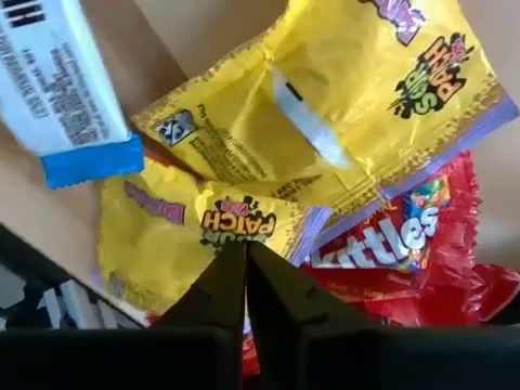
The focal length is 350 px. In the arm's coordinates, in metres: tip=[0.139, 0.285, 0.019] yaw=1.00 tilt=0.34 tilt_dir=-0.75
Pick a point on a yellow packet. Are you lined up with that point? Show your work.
Yellow packet: at (322, 118)
Going straight down, the gripper lands at: (248, 237)
Error right in the picture ≈ 0.017 m
Error up in the picture ≈ 0.040 m
Picture right, in the arm's axes = (cos(yaw), sin(yaw)) = (cos(1.00), sin(1.00)) = (0.540, 0.841)
Picture up, in the arm's axes = (-sin(yaw), cos(yaw)) = (-0.841, 0.540)
Move = error right × picture right + error up × picture up = 0.017 × (0.540, 0.841) + 0.040 × (-0.841, 0.540) = (-0.024, 0.036) m
Target = tip + move = (0.139, 0.285) + (-0.024, 0.036) = (0.115, 0.321) m
Distance to move = √((-0.024)² + 0.036²) = 0.043 m
Lined up (within 0.02 m)? 0.043 ≥ 0.02, so no
